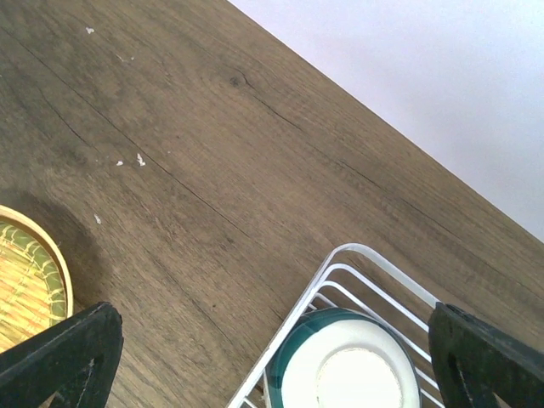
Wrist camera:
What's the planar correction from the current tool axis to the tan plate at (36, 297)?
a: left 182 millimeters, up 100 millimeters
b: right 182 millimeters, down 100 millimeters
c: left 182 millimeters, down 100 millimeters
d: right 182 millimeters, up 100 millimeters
c: left 182 millimeters, down 100 millimeters
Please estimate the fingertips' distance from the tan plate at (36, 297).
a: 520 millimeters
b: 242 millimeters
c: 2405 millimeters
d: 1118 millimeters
b: 242 millimeters
